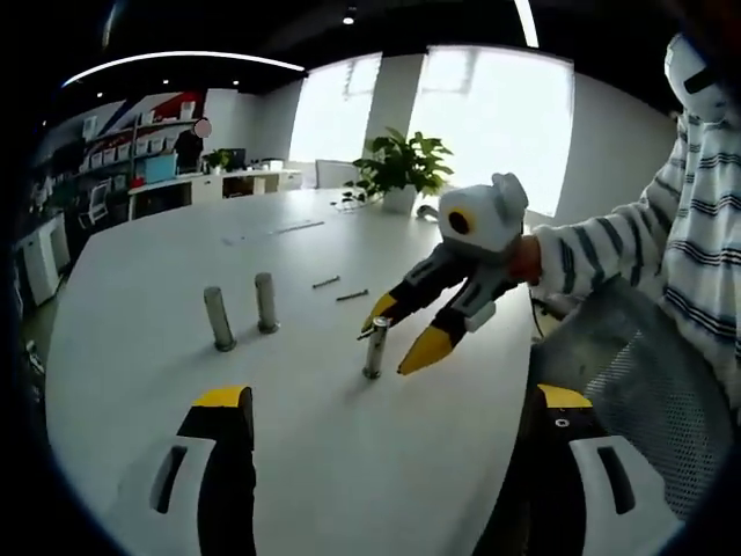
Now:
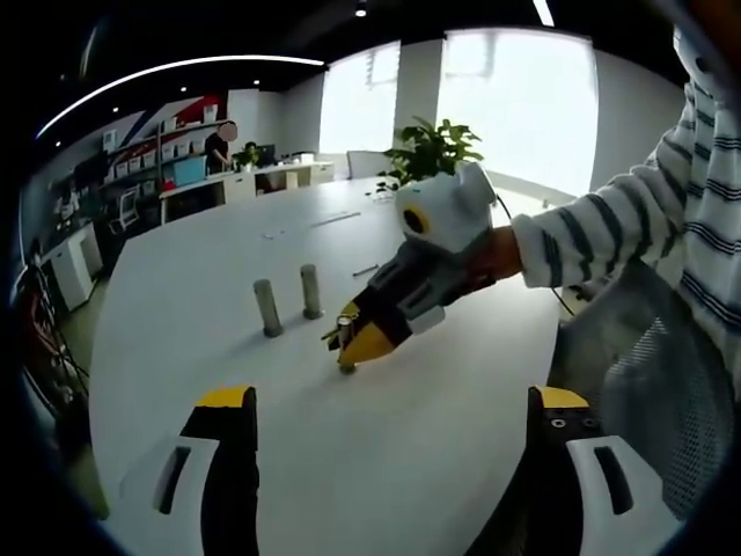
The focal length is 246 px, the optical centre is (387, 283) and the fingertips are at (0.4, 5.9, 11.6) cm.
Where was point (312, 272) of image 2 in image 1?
[267, 282]
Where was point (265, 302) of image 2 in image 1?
[215, 312]
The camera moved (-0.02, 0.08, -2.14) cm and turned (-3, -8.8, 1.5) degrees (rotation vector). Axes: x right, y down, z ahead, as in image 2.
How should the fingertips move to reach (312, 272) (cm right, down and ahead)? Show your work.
Match in image 1: (267, 282)
Lens distortion: small
Without the rotation = (267, 282) rotated by (3, 8.8, -1.5) degrees = (311, 272)
Parallax in x = 311 − 312 = -1 px, too small to triangulate
Depth ≈ 26.3 cm
Right of the camera ≈ -8.4 cm
Down from the camera ≈ -1.1 cm
From the fingertips = (right, down, depth) − fingertips = (-8.4, -1.1, 26.3) − (0.4, 5.9, 11.6) = (-8.8, -7.0, 14.7) cm
Would closing now pinch that exact spot? no
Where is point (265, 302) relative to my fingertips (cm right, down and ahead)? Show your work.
Match in image 1: (215, 312)
Lens distortion: too large to triangulate
Depth ≈ 23.5 cm
Right of the camera ≈ -12.9 cm
Down from the camera ≈ 2.0 cm
From the fingertips = (right, down, depth) − fingertips = (-12.9, 2.0, 23.5) − (0.4, 5.9, 11.6) = (-13.3, -3.9, 11.9) cm
Would closing now pinch that exact spot? no
